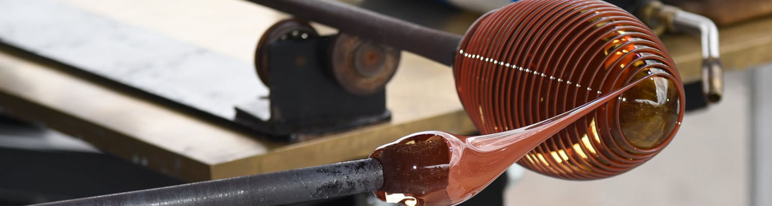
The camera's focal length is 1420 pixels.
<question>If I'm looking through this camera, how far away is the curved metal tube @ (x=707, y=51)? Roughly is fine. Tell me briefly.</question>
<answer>114 centimetres or so.</answer>
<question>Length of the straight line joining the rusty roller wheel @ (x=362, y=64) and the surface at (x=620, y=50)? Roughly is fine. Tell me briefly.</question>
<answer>About 40 centimetres, straight-line.</answer>
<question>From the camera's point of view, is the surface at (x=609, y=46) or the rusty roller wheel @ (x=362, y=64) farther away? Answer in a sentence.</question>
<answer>The rusty roller wheel @ (x=362, y=64) is further.</answer>
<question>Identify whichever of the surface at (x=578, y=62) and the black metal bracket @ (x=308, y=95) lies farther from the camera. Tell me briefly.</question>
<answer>Probably the black metal bracket @ (x=308, y=95).</answer>
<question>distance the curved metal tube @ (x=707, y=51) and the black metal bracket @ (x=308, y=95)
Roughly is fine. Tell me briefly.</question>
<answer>Roughly 32 centimetres in a straight line.</answer>
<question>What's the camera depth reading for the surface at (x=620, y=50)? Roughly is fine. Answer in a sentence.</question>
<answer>It's 74 centimetres away.</answer>
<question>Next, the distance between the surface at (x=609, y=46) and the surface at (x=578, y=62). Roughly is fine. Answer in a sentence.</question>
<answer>I'd say 2 centimetres.</answer>
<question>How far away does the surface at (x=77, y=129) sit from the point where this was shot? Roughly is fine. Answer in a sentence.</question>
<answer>It's about 118 centimetres away.</answer>
